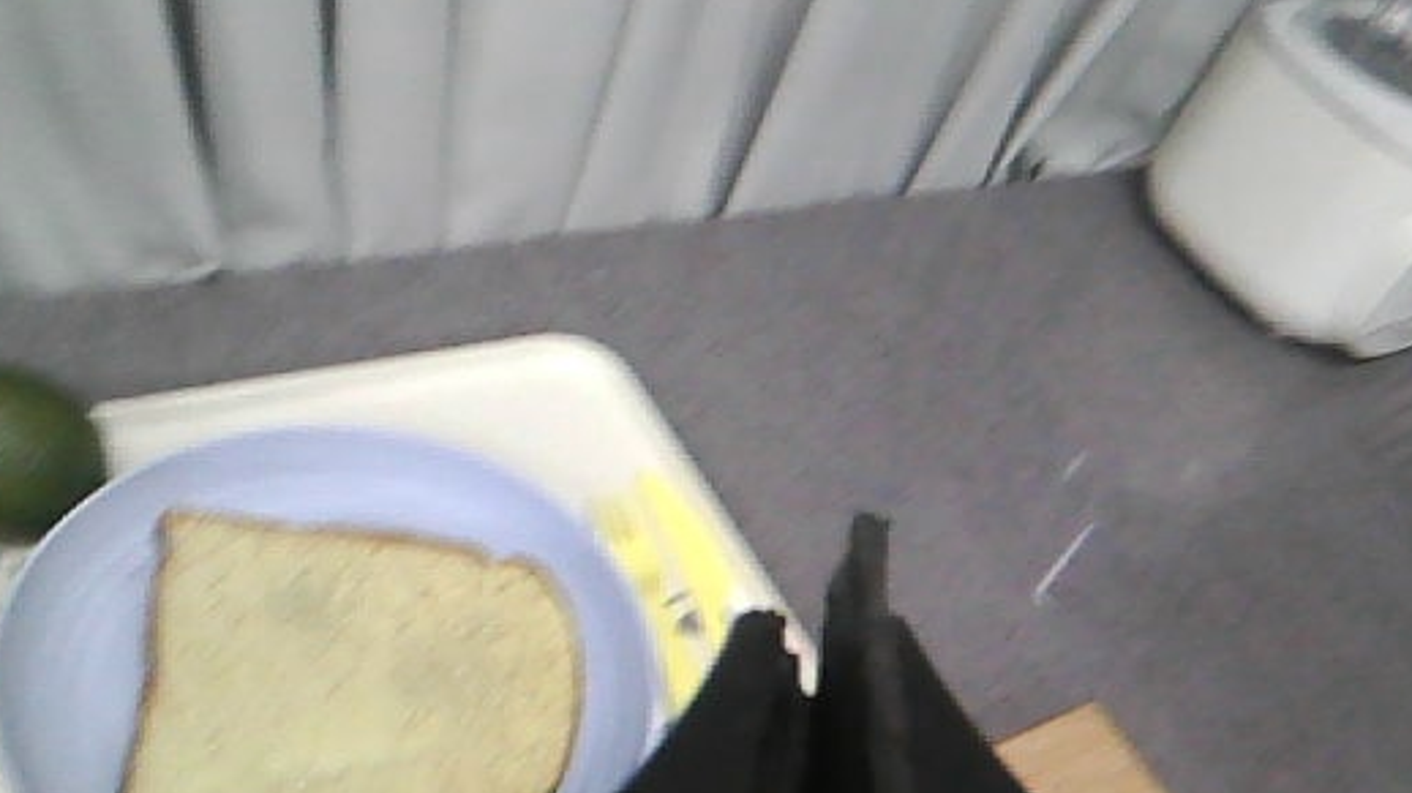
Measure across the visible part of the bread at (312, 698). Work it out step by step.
Actual size ≈ 13.8 cm
Edge pixels: (145, 680), (573, 727)
Size in pixels = √((573 − 145)² + (727 − 680)²) = 431 px
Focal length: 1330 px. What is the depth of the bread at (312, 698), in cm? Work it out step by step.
Depth = focal length × actual size / size in pixels = 1330 × 13.8 / 431 = 42.6 cm
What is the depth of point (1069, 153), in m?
0.973
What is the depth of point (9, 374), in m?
0.478
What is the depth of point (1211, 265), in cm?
94.5
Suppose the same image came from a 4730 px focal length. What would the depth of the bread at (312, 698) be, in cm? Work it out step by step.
Depth = focal length × actual size / size in pixels = 4730 × 13.8 / 431 = 151.4 cm
